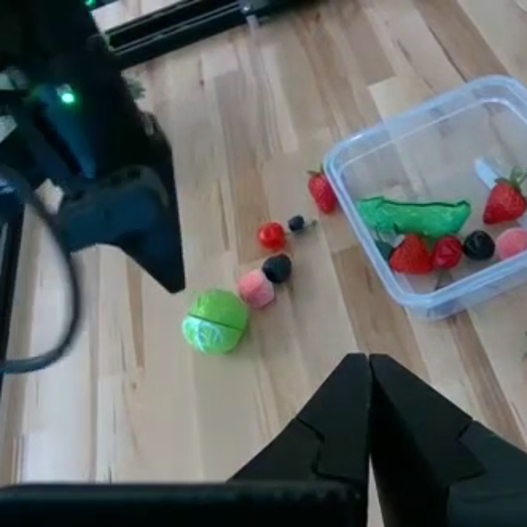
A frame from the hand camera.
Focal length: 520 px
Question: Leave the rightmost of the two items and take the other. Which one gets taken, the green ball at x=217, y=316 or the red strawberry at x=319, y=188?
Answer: The green ball.

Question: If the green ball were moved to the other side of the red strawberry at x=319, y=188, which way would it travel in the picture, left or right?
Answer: Right.

